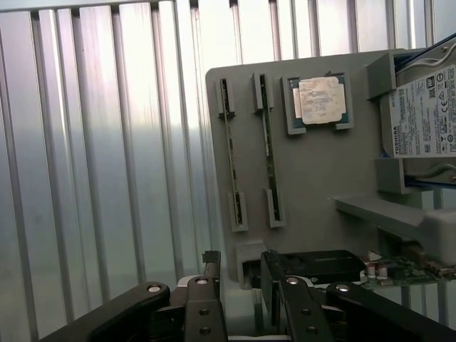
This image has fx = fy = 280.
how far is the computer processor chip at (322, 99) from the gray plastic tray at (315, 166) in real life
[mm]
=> 65 mm.
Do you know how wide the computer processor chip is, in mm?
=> 43 mm.
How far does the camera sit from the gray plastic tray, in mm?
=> 282 mm.
